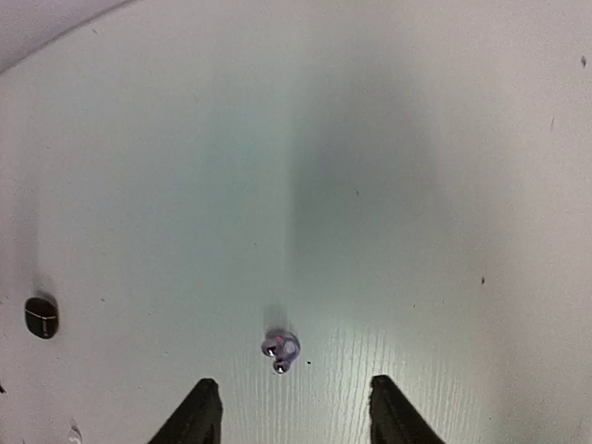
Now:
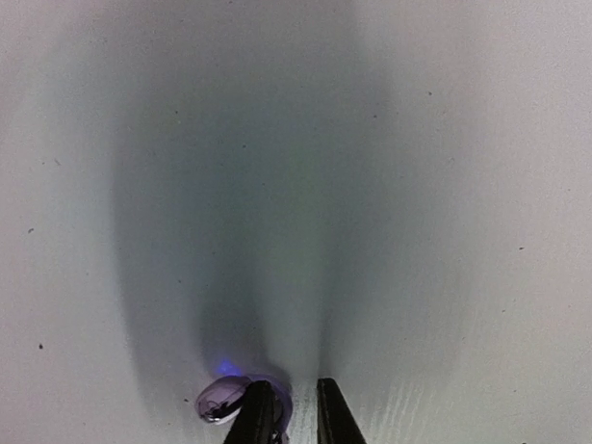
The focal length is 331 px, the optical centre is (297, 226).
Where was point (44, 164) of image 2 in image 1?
[108, 232]
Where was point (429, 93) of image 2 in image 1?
[208, 196]
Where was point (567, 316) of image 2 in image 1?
[294, 278]
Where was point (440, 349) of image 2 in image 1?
[226, 289]
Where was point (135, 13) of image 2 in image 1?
[130, 182]
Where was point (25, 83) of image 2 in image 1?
[100, 204]
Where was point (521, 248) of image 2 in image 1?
[252, 246]
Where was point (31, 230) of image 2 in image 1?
[103, 254]
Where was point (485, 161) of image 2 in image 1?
[229, 215]
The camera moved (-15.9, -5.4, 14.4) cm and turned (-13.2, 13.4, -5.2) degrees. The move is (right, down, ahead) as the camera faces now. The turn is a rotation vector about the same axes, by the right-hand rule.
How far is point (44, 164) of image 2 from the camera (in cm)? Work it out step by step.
Same point in image 1: (108, 232)
Lens distortion: too large to triangulate
Depth by eye ~ 8.2 cm
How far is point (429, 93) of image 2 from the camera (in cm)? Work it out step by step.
Same point in image 1: (208, 196)
Lens distortion: too large to triangulate
Depth by eye ~ 7.9 cm
